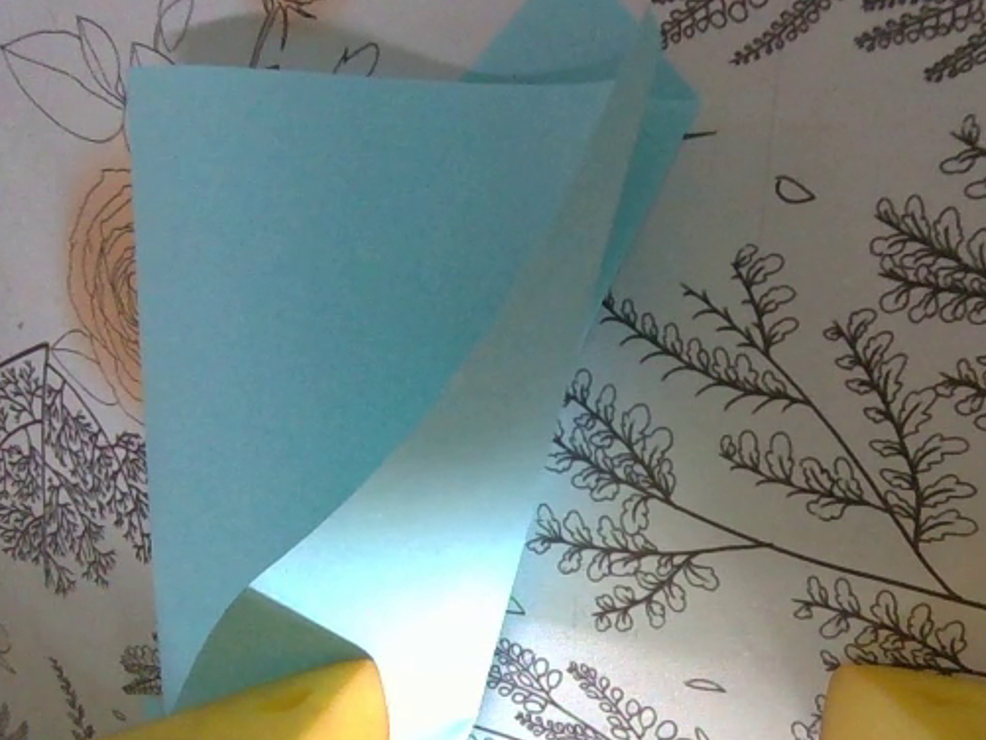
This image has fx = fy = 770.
Are the gripper fingertips closer than 15 centimetres to the light-blue paper plane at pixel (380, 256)? Reply YES or NO.
YES.
